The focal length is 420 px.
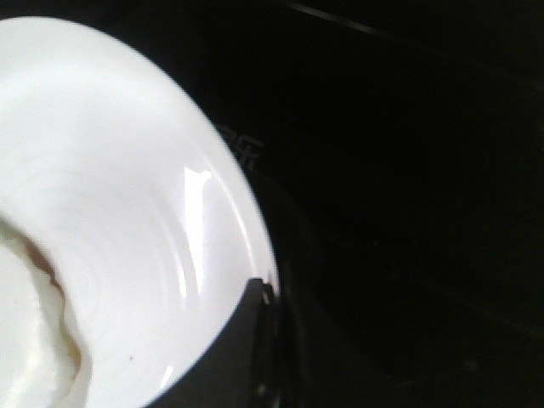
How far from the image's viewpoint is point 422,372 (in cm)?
17.2

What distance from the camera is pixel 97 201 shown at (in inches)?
5.66

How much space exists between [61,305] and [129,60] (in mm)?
87

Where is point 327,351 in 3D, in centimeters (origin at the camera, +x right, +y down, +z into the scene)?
(1.1, 2.9, 7.6)

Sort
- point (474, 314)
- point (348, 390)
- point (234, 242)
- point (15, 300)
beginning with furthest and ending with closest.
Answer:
point (474, 314)
point (15, 300)
point (234, 242)
point (348, 390)

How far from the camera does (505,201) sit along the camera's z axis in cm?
17.7

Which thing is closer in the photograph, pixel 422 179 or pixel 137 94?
pixel 137 94

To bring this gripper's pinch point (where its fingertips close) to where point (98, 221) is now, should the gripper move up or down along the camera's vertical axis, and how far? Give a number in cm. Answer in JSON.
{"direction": "up", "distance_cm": 2.3}

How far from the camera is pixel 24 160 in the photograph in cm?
14.9

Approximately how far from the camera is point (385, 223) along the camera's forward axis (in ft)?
0.61

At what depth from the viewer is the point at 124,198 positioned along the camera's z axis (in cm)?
14.1

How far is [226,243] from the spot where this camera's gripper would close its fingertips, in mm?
26

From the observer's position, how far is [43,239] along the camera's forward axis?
0.487ft

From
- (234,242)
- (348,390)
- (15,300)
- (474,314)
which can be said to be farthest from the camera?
(474,314)

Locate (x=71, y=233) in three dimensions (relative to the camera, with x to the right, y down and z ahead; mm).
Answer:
(-68, 14, 146)

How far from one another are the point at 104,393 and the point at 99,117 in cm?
9.2

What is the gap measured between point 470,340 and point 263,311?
0.12 metres

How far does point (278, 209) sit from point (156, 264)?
7.0 centimetres

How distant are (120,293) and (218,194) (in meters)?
0.05

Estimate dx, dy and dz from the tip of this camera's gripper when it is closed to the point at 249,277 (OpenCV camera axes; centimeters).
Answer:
(-0.9, -0.7, 0.6)

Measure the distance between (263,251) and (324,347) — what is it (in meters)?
0.04

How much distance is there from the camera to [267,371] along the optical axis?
7.1 cm

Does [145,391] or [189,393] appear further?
[145,391]

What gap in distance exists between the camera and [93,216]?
14.4 centimetres

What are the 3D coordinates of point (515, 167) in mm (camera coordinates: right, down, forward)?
(104, -11, 179)

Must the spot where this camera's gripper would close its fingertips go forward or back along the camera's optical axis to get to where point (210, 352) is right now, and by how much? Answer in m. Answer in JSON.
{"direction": "back", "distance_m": 0.039}

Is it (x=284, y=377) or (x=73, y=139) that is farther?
(x=73, y=139)
